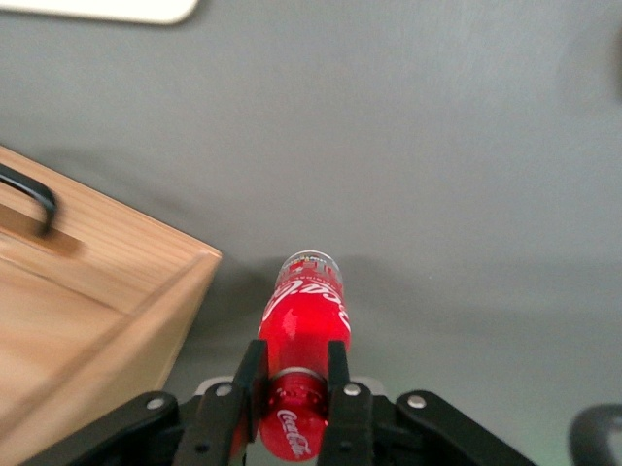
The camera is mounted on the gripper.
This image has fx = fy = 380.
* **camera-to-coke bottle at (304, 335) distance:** 18.2 cm.
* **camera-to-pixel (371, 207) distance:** 37.9 cm.
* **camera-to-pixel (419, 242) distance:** 38.8 cm.
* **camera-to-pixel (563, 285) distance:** 40.2 cm.
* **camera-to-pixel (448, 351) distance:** 42.0 cm.
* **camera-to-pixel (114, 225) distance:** 31.8 cm.
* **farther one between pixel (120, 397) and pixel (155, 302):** Pixel (155, 302).
